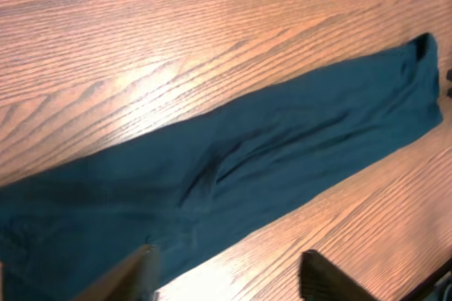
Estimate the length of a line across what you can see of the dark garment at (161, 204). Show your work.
Physical size: about 65.0 cm
Opposite edges: (4, 265), (435, 101)
Size in pixels = sqrt((435 - 4)^2 + (265 - 101)^2) = 461 px
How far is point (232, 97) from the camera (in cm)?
36.7
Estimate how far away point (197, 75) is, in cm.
34.9
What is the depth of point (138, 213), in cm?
32.0
